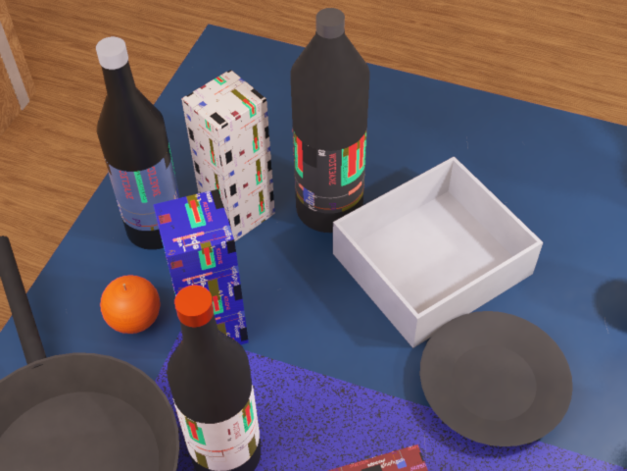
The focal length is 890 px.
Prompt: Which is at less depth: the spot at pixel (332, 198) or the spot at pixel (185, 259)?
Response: The spot at pixel (185, 259).

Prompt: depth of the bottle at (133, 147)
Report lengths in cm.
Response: 98.5 centimeters.

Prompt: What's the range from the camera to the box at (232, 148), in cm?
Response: 101.5 centimeters.

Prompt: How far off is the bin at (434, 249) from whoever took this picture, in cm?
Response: 112.6 centimeters.

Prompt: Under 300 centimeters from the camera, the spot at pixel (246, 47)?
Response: Yes.

